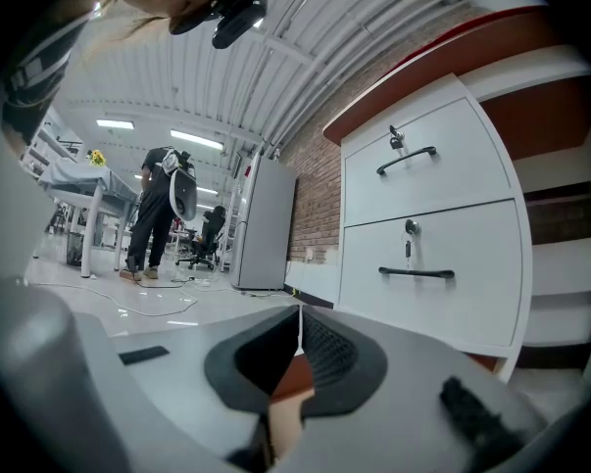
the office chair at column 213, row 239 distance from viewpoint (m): 2.412
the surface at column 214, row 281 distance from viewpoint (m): 1.585
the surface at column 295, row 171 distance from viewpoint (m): 1.803
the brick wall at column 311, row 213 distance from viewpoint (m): 1.473
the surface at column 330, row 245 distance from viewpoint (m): 1.153
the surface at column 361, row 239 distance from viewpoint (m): 0.274
